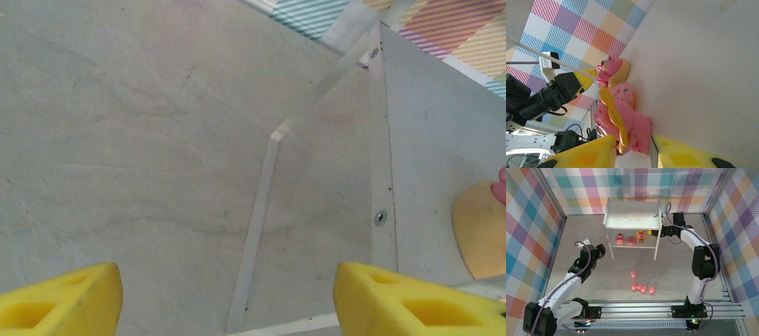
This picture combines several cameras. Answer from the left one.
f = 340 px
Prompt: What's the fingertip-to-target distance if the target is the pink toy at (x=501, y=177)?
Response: 147 millimeters

